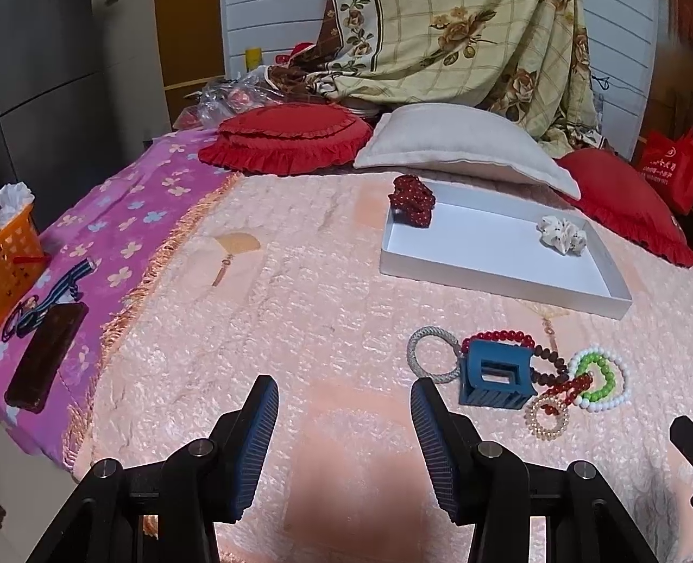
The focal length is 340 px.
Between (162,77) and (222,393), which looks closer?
(222,393)

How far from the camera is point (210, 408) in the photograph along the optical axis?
243 mm

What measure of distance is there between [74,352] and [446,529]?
0.41m

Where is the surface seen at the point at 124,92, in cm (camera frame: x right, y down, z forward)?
(-111.2, -99.0, 122.3)

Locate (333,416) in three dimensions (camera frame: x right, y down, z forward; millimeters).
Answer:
(-10, 105, 247)

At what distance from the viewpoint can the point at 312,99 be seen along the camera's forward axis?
0.91 metres

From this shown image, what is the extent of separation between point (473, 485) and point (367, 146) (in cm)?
61.9

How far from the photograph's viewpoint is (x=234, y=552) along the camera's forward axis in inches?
6.31

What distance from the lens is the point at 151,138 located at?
140.1 cm

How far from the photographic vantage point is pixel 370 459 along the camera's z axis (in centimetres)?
22.0

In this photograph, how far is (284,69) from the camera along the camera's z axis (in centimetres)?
97.0

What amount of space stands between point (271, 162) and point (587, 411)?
1.974 feet

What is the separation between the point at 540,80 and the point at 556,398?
109.9 cm

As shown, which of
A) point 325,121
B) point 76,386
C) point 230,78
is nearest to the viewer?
point 76,386

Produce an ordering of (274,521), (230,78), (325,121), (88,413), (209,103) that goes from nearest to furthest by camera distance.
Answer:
(274,521), (88,413), (325,121), (209,103), (230,78)

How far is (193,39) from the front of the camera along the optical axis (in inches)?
40.60

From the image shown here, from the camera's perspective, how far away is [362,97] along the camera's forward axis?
0.88 m

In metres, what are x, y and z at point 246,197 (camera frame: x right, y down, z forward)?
(-0.164, -0.139, 0.523)

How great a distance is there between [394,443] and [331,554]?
0.318 ft

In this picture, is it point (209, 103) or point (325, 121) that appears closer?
point (325, 121)

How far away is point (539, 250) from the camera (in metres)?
0.43

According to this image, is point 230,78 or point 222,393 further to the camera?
point 230,78

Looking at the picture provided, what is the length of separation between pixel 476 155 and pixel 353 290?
36.6 cm
